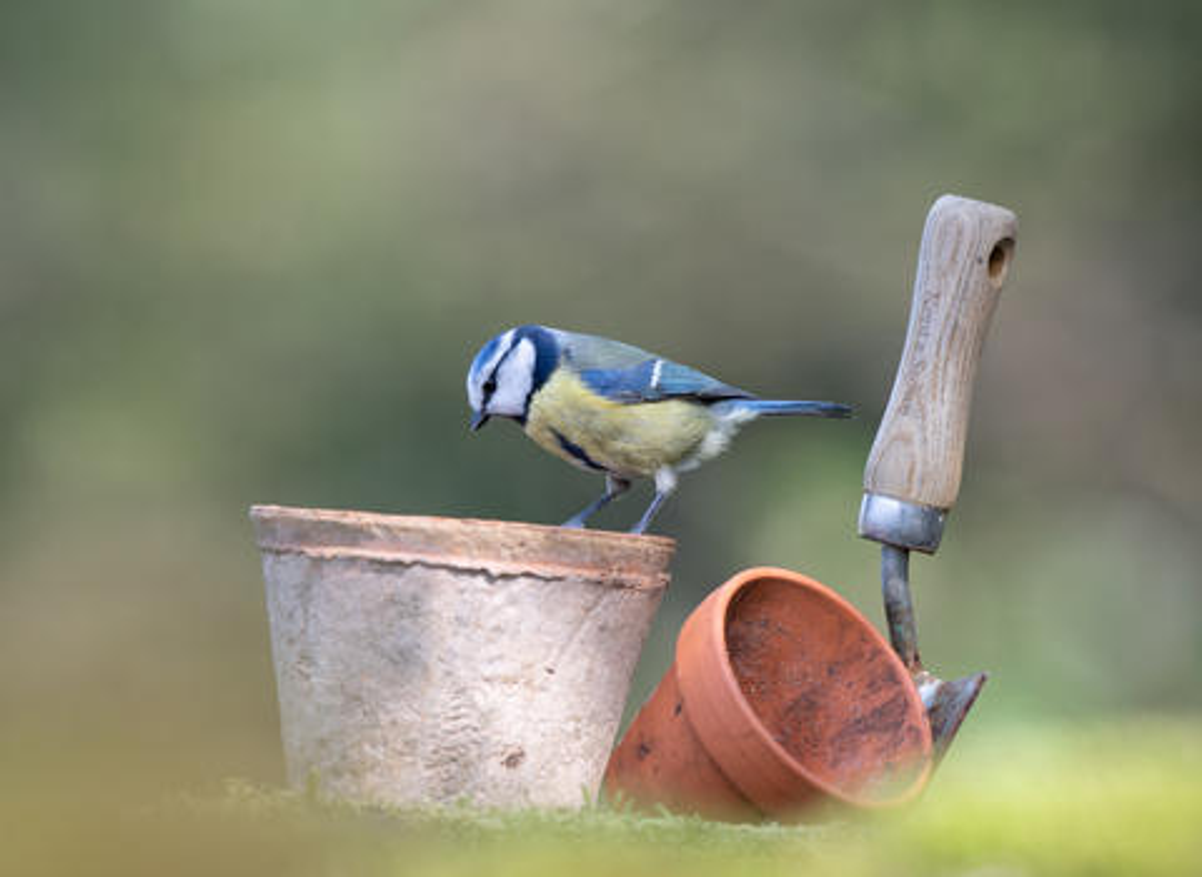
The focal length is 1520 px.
Check whether the width of the orange terracotta pot at (777,712) is under 4.1 centimetres. Answer: No.
Looking at this photo, what's the depth of the garden trowel? Answer in centimetres. Answer: 44.6
